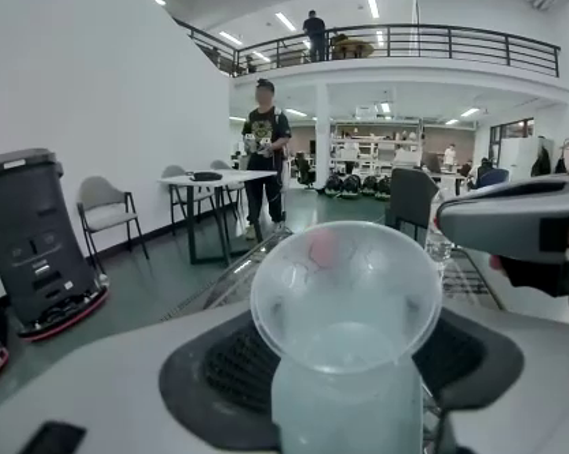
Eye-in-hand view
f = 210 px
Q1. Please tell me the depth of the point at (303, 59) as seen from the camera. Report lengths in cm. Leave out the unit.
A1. 392.2

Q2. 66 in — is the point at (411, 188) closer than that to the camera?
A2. Yes

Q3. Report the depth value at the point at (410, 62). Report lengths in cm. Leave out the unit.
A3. 249.5

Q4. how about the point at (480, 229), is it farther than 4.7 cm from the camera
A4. Yes

